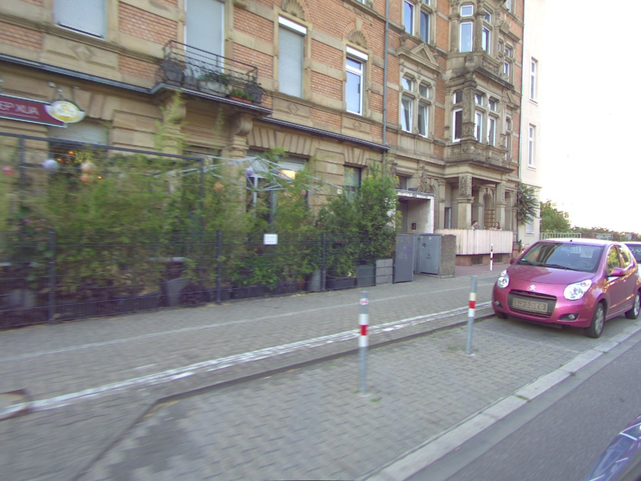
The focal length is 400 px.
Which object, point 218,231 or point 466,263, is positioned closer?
point 218,231

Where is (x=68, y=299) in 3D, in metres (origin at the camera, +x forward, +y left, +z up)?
(5.61, 3.59, -0.81)

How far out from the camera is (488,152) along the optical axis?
57.8 feet

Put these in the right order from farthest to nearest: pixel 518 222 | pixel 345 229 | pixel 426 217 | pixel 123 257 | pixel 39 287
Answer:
pixel 518 222, pixel 426 217, pixel 345 229, pixel 123 257, pixel 39 287

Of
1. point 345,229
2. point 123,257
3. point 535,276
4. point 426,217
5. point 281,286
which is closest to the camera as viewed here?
point 123,257

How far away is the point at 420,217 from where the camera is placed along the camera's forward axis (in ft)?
54.3

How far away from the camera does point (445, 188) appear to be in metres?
17.5

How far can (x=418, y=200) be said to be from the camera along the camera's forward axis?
655 inches

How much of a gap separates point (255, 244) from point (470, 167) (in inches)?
458

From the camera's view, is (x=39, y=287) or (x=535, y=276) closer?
(x=39, y=287)

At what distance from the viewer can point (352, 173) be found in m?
14.3

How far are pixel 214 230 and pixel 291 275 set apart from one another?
2.00 m

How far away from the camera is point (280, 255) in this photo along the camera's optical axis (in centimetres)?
801

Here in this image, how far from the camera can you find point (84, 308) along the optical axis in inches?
228

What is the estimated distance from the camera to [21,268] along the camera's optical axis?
533cm

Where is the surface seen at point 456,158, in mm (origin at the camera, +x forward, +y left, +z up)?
(16720, -5718, 3288)

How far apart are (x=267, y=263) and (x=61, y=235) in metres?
3.52

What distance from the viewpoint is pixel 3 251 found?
5.15 metres

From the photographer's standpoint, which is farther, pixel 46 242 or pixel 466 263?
pixel 466 263

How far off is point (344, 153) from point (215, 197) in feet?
23.5

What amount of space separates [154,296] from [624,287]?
333 inches

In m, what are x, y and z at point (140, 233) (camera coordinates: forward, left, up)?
(6.33, 2.90, 0.11)

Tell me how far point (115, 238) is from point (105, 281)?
650 mm
